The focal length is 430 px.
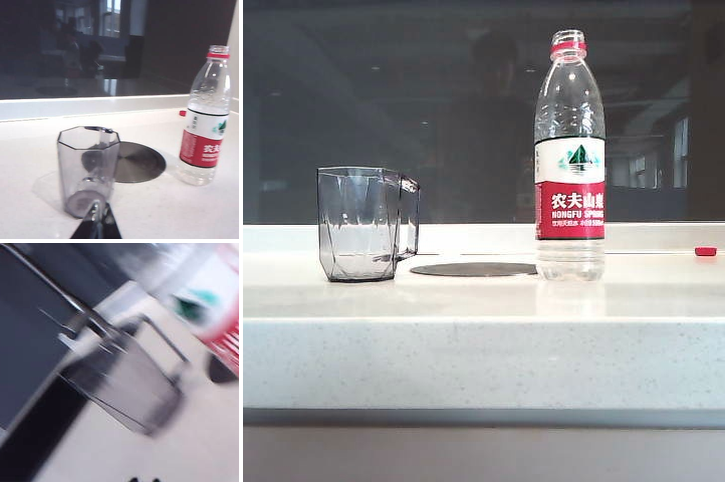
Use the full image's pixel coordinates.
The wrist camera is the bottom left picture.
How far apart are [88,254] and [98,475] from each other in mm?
602

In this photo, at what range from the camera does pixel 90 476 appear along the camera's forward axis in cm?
53.8

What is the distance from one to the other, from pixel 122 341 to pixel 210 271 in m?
0.199

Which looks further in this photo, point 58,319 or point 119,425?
point 58,319

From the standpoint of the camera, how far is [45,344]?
4.332 feet

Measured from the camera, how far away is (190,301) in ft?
0.850

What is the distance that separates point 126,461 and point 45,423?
481 millimetres

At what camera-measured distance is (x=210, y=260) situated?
246 millimetres

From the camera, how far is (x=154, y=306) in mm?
920

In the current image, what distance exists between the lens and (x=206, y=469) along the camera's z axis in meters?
0.349

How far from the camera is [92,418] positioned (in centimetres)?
69.9

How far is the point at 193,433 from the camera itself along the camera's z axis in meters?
0.407

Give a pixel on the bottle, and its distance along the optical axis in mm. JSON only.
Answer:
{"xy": [210, 292], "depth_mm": 253}

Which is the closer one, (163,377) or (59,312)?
(163,377)

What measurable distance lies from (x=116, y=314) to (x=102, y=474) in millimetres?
674

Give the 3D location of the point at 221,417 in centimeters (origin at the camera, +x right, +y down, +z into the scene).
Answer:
(9.1, 5.0, 38.4)

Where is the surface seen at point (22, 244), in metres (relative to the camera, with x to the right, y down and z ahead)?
(-0.231, -0.284, 1.067)

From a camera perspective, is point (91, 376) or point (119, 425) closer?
point (91, 376)
